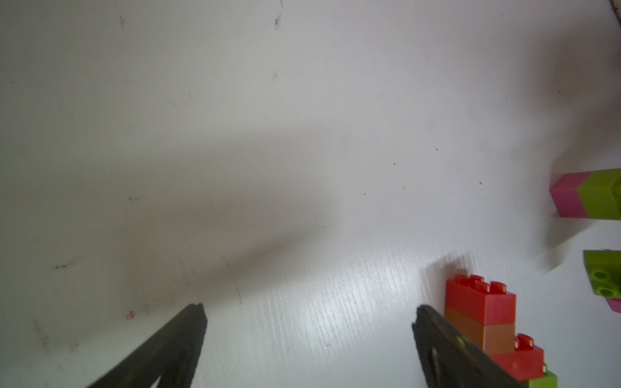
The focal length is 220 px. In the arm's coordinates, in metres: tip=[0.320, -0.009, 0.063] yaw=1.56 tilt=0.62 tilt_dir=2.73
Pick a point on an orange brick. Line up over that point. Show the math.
Orange brick: pixel (492, 337)
Where the gripper would land: (288, 281)
Error right in the image: about 0.140 m
Error up in the image: about -0.039 m
Image right, in the arm's axes = (cos(yaw), sin(yaw)) = (cos(1.56), sin(1.56)) = (0.011, 1.000)
Image up, in the arm's axes = (-sin(yaw), cos(yaw)) = (-1.000, 0.011)
Move = error right * image right + error up * image up = 0.140 * (0.011, 1.000) + (-0.039) * (-1.000, 0.011) = (0.041, 0.140) m
Target = tip + move = (0.320, -0.009) + (0.041, 0.140) = (0.361, 0.131) m
Distance to move = sqrt(0.041^2 + 0.140^2) = 0.146 m
Lined up before the move (within 0.02 m)? 0.146 >= 0.02, so no
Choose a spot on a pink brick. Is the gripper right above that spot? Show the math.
Pink brick: pixel (563, 191)
Where the gripper would land: (288, 281)
Error right in the image: about 0.265 m
Error up in the image: about 0.062 m
Image right, in the arm's axes = (cos(yaw), sin(yaw)) = (cos(1.56), sin(1.56)) = (0.011, 1.000)
Image up, in the arm's axes = (-sin(yaw), cos(yaw)) = (-1.000, 0.011)
Move = error right * image right + error up * image up = 0.265 * (0.011, 1.000) + 0.062 * (-1.000, 0.011) = (-0.059, 0.266) m
Target = tip + move = (0.320, -0.009) + (-0.059, 0.266) = (0.261, 0.257) m
Distance to move = sqrt((-0.059)^2 + 0.266^2) = 0.272 m
Lined up (within 0.02 m)? 0.272 >= 0.02, so no
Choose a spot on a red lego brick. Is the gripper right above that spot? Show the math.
Red lego brick: pixel (482, 301)
Where the gripper would land: (288, 281)
Error right in the image: about 0.134 m
Error up in the image: about -0.016 m
Image right, in the arm's axes = (cos(yaw), sin(yaw)) = (cos(1.56), sin(1.56)) = (0.011, 1.000)
Image up, in the arm's axes = (-sin(yaw), cos(yaw)) = (-1.000, 0.011)
Move = error right * image right + error up * image up = 0.134 * (0.011, 1.000) + (-0.016) * (-1.000, 0.011) = (0.017, 0.134) m
Target = tip + move = (0.320, -0.009) + (0.017, 0.134) = (0.337, 0.125) m
Distance to move = sqrt(0.017^2 + 0.134^2) = 0.135 m
Lined up (within 0.02 m)? 0.135 >= 0.02, so no
